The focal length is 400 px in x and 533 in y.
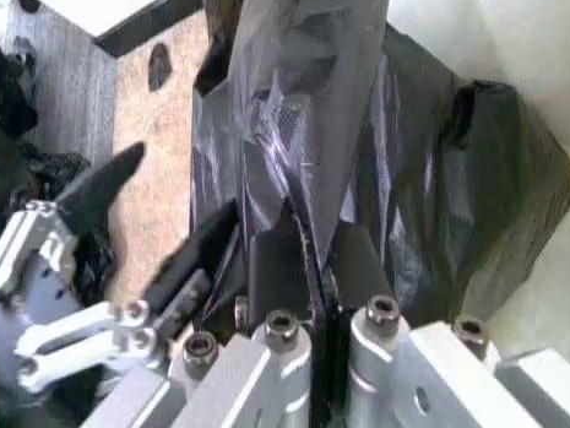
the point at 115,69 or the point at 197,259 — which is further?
the point at 115,69

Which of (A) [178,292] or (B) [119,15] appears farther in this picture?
(B) [119,15]

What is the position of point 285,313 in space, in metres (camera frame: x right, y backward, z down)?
(0.000, -0.089, 0.017)

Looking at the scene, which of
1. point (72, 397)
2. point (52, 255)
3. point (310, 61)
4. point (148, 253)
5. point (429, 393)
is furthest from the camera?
point (148, 253)

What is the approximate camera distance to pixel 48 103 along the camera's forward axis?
0.892m

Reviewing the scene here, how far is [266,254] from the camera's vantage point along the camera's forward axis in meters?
0.110

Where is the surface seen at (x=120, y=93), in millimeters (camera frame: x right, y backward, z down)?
(-321, -757, -175)

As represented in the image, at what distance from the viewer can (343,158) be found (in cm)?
11.5

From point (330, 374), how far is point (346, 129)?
2.00 inches

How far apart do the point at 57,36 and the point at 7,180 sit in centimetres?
39.9

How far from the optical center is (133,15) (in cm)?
69.0

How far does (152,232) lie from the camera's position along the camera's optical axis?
2.164 feet

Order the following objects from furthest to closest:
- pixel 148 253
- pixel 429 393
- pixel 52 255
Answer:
1. pixel 148 253
2. pixel 52 255
3. pixel 429 393

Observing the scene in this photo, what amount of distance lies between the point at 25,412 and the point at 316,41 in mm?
155

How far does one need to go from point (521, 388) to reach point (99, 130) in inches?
32.85

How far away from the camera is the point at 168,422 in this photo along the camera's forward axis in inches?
2.83

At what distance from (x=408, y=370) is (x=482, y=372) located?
0.013 m

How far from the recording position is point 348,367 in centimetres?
9.5

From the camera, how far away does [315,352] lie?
95 mm

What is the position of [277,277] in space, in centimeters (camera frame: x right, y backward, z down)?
(-0.2, -10.3, 1.2)

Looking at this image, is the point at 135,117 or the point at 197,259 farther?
the point at 135,117

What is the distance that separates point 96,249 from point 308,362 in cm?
67.4

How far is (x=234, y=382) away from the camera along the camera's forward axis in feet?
0.232
